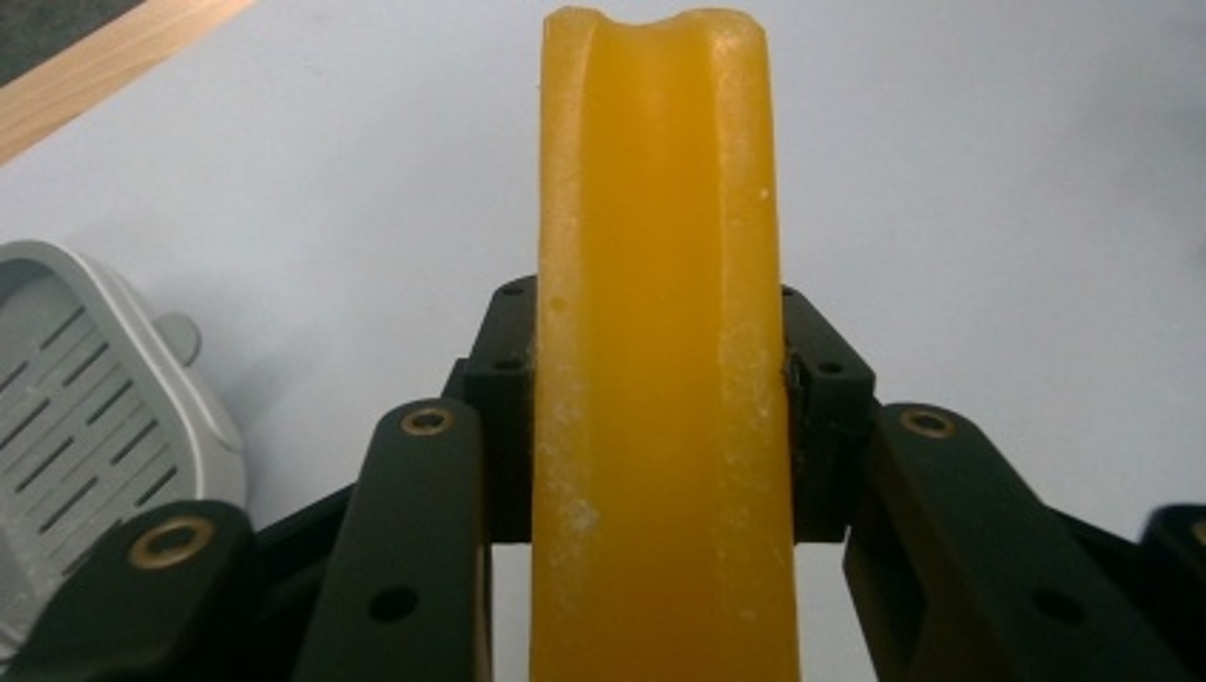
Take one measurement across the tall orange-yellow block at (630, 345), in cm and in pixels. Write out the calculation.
Actual size ≈ 3.3 cm
Edge pixels: (539, 345), (783, 345)
Size in pixels = 783 - 539 = 244 px
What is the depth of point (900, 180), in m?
0.261
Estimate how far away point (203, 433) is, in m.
0.178
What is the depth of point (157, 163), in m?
0.262
